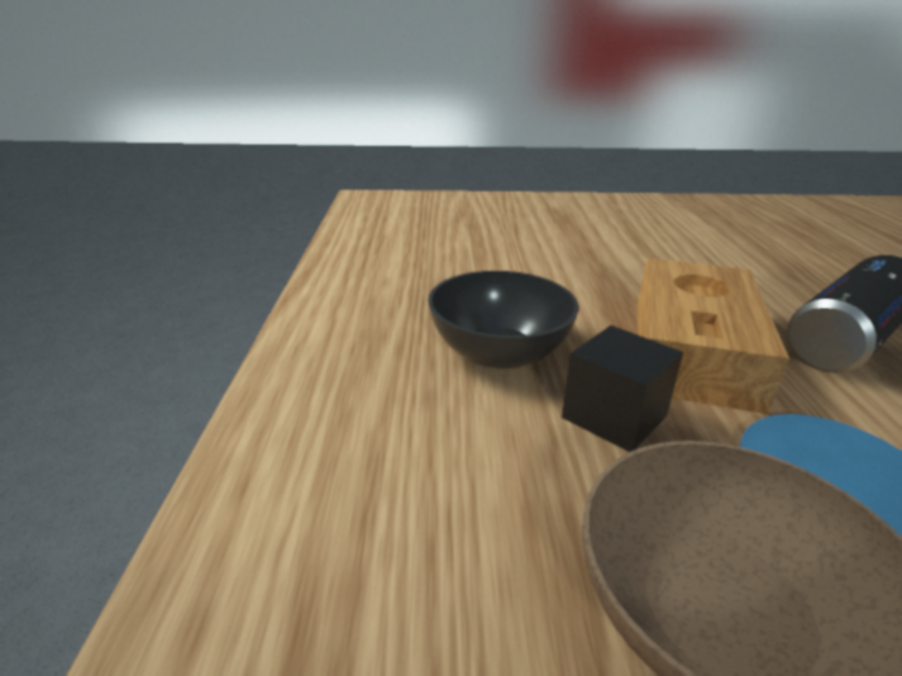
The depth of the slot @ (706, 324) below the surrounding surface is 0.8 cm.
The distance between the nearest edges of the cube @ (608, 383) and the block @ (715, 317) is 1.1 cm.
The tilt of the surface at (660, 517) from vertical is 58 deg.
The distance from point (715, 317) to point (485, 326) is 16.1 cm.
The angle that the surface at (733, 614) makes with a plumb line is 90 deg.
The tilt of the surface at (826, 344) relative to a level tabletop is 90 deg.
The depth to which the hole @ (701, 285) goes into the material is 0.9 cm.
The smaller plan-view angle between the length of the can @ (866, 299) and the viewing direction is 48 deg.
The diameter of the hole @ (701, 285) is 3.9 cm.
